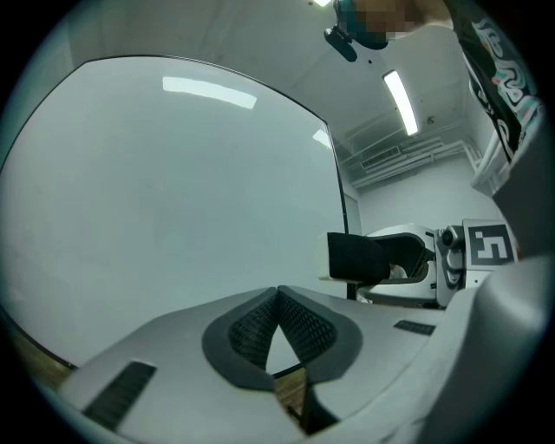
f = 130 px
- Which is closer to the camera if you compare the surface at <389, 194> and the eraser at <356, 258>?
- the eraser at <356, 258>
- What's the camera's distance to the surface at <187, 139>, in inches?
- 7.8 inches
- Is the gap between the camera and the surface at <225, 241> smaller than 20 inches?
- yes
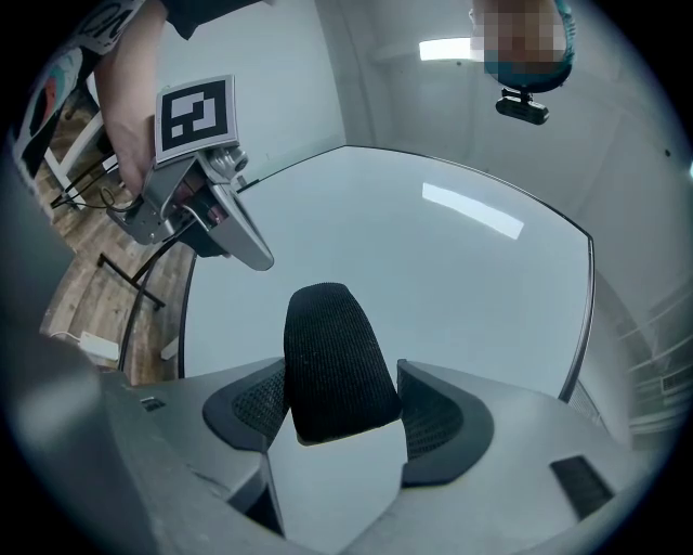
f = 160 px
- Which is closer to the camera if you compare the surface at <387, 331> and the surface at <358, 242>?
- the surface at <387, 331>
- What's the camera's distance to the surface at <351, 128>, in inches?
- 69.2 inches
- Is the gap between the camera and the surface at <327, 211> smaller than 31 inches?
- yes
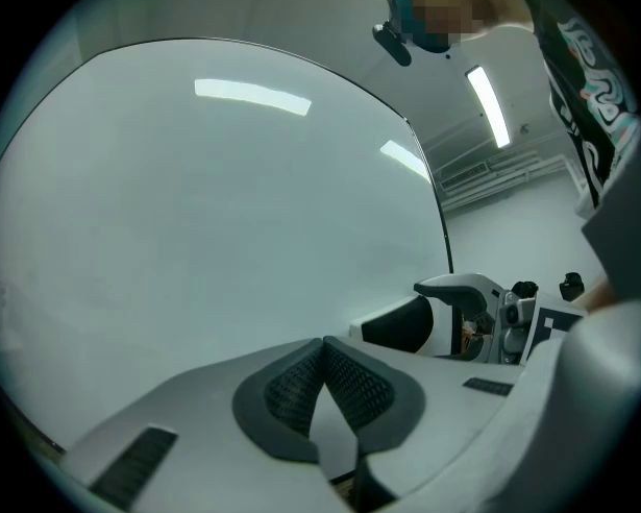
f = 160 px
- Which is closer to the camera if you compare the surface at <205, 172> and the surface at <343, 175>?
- the surface at <205, 172>
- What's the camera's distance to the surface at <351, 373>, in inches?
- 2.7 inches
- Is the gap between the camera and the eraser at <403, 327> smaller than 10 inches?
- yes
